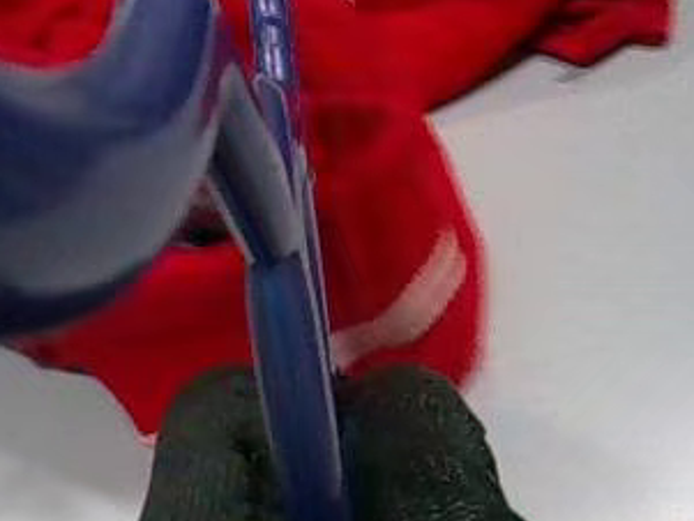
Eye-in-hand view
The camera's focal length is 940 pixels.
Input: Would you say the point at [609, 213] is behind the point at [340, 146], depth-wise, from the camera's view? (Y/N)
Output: Y.
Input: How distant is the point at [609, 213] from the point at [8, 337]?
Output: Approximately 302 mm.
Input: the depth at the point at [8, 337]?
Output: Approximately 54 mm.
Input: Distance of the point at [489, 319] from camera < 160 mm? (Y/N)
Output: N.
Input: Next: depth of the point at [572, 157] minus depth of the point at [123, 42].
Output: Approximately 295 mm.
